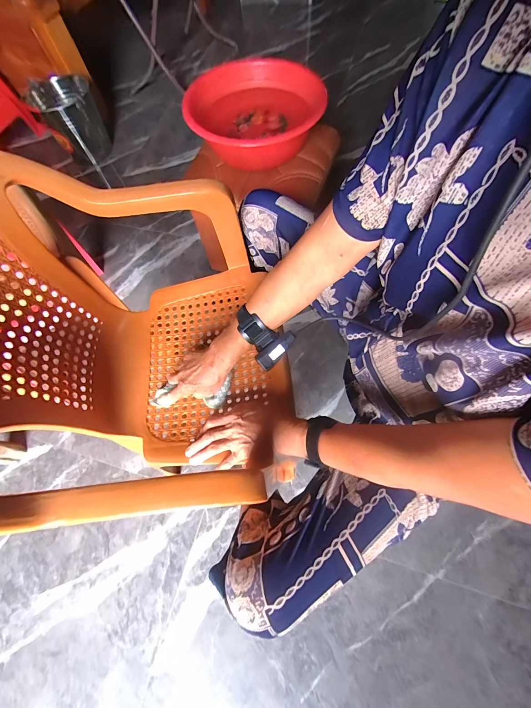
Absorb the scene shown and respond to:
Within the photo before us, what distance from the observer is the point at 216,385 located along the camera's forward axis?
0.454 m

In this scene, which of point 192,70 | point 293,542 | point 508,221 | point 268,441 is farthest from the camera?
point 192,70

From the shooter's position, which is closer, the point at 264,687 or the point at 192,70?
the point at 264,687

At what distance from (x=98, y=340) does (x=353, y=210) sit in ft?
1.509

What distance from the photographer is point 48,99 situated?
1.206 metres

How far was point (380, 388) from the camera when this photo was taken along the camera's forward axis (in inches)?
14.87

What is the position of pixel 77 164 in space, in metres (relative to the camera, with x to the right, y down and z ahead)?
(-0.908, -0.919, 1.377)

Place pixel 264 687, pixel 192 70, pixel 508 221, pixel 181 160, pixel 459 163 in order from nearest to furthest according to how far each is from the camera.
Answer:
1. pixel 508 221
2. pixel 459 163
3. pixel 264 687
4. pixel 181 160
5. pixel 192 70

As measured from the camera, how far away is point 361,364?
398 mm

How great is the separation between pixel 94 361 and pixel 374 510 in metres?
0.492

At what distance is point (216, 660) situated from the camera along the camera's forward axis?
597 millimetres

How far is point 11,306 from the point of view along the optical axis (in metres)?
0.382

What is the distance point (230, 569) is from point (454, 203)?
1.536 ft

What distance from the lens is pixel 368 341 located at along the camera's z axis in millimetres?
388

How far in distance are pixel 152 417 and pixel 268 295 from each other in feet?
0.984

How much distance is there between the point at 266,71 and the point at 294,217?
0.468 meters

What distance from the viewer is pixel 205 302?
0.583 m

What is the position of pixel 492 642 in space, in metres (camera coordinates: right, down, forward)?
(0.472, 0.600, 0.591)

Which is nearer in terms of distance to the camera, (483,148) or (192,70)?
(483,148)

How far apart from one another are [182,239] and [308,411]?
2.535 ft

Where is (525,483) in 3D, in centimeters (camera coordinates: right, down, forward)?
(16.7, 8.3, 18.2)

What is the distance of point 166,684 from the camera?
1.930ft

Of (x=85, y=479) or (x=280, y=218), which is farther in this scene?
(x=85, y=479)
